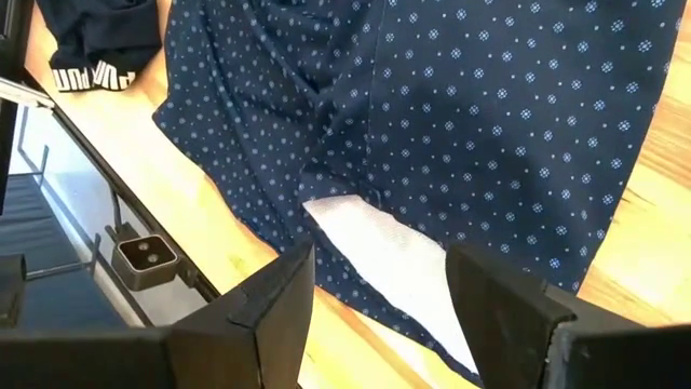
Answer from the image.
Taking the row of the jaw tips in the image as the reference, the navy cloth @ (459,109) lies above it.
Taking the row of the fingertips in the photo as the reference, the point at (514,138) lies above it.
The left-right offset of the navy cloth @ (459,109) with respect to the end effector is 1.9 inches to the right.
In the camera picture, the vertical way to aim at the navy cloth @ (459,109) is up.
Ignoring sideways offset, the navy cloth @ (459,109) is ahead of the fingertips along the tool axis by 4.0 inches.
